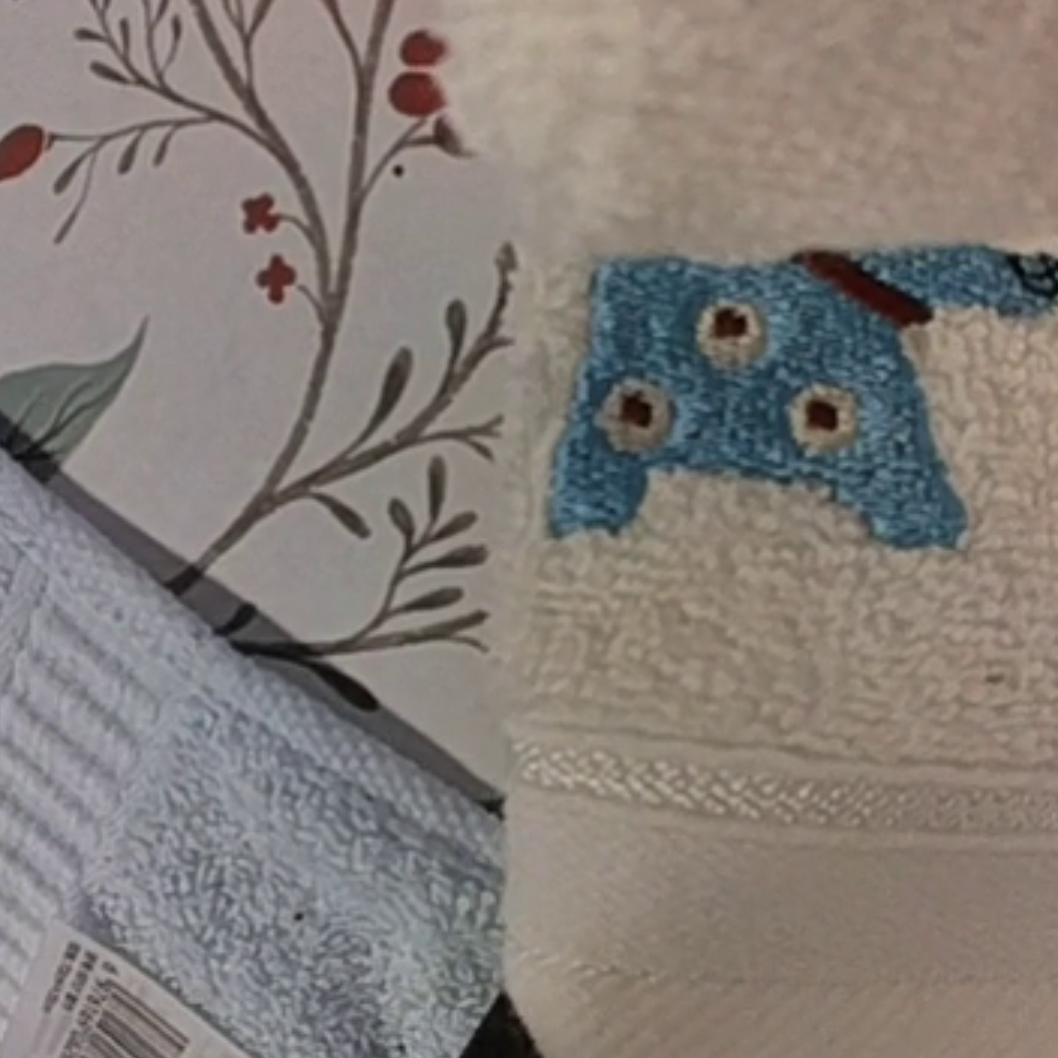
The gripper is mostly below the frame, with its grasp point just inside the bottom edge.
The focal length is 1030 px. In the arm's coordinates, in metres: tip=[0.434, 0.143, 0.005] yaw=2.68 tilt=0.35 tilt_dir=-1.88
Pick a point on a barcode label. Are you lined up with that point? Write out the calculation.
Barcode label: at (121, 1056)
Where the gripper would land: (670, 1019)
Gap right in the picture ≈ -0.065 m
Gap up in the picture ≈ -0.012 m
Picture right, in the arm's axes = (cos(yaw), sin(yaw)) = (cos(2.68), sin(2.68)) = (-0.895, 0.445)
Picture up, in the arm's axes = (-sin(yaw), cos(yaw)) = (-0.445, -0.895)
Move = gap right · picture right + gap up · picture up = -0.065 · (-0.895, 0.445) + (-0.012) · (-0.445, -0.895) = (0.064, -0.018) m
New position = tip + move = (0.434, 0.143) + (0.064, -0.018) = (0.498, 0.125) m
Distance to move = √(0.064² + (-0.018)²) = 0.066 m
Lined up (within 0.02 m)? 0.066 ≥ 0.02, so no
